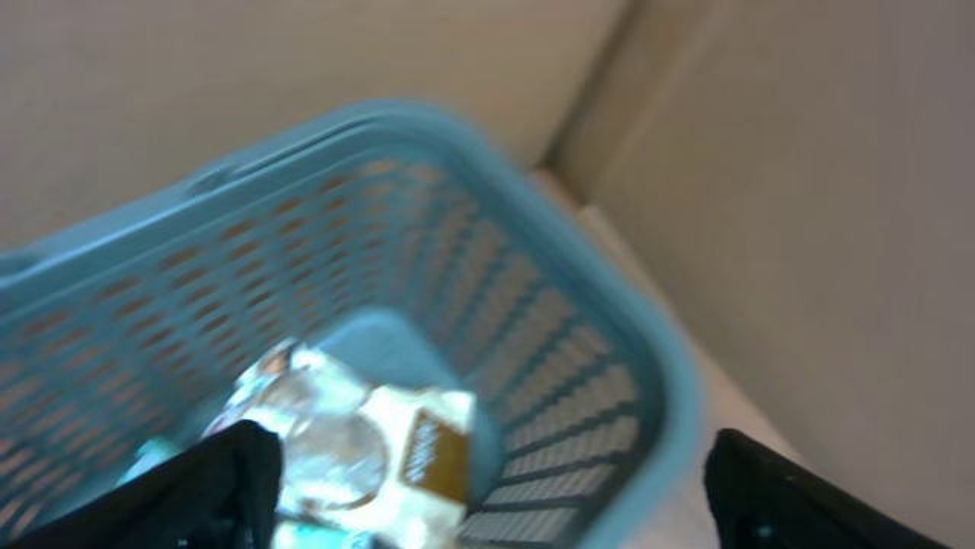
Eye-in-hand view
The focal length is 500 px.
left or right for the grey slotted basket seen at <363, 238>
Left, that's it.

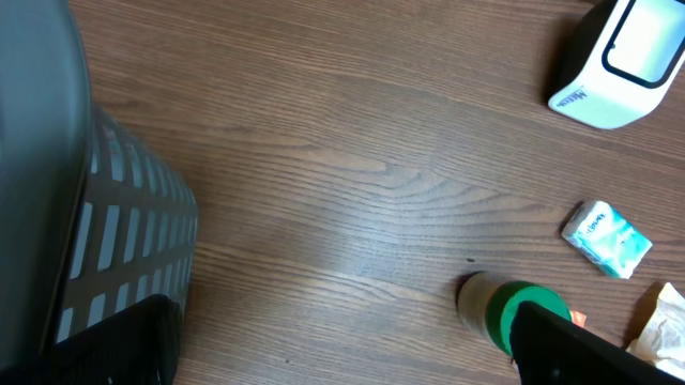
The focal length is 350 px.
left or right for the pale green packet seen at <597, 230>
Right, that's it.

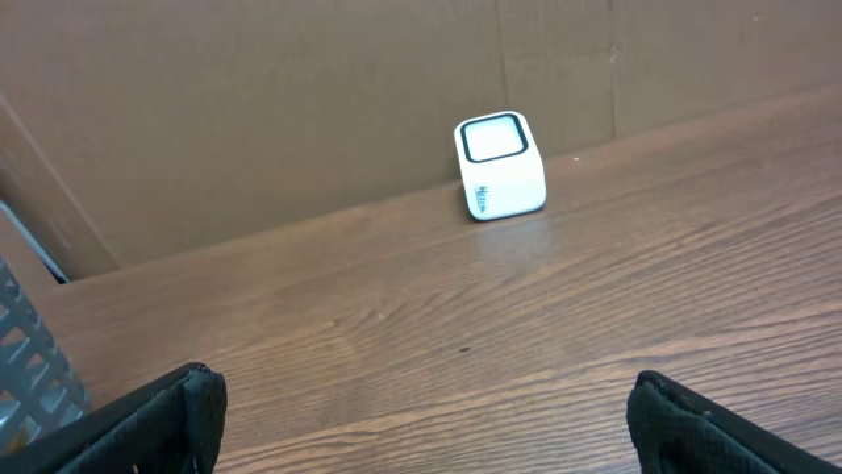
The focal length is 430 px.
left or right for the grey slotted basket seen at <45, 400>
Left, that's it.

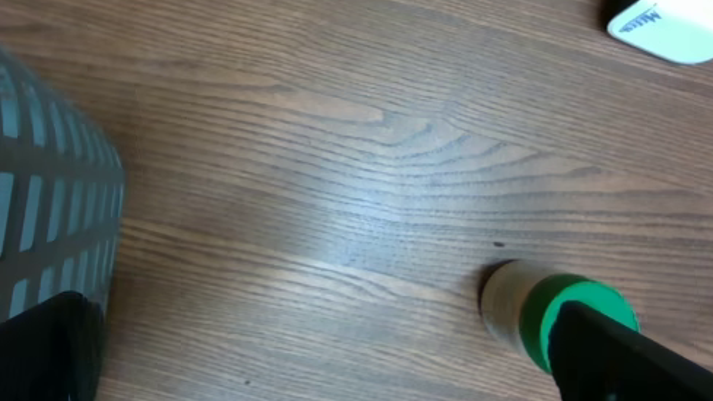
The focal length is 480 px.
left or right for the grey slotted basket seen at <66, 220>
Left, that's it.

